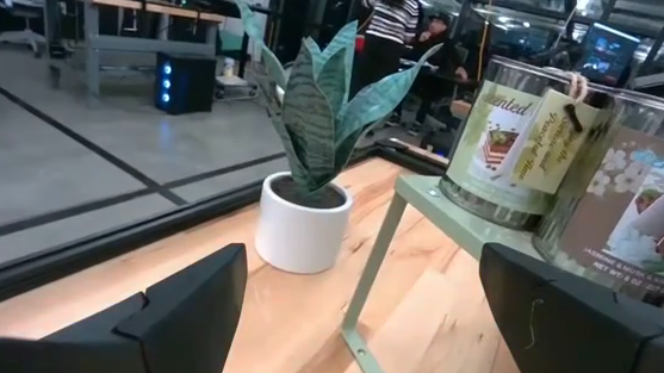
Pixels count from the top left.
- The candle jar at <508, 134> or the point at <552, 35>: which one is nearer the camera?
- The candle jar at <508, 134>.
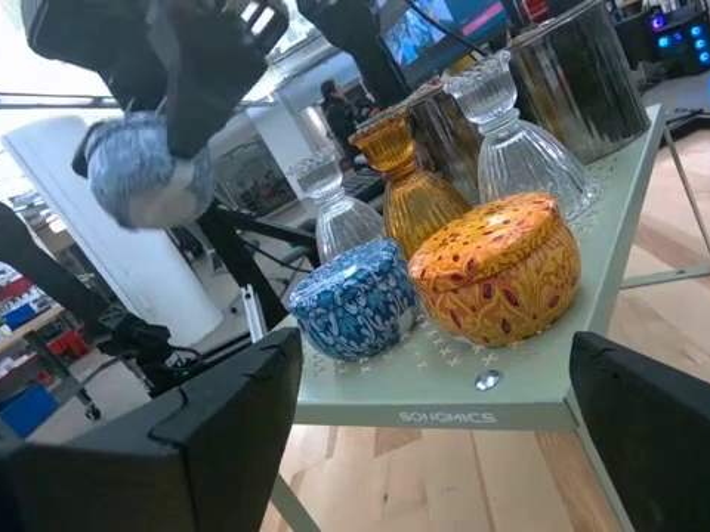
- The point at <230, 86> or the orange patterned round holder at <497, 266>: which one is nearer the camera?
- The orange patterned round holder at <497, 266>.
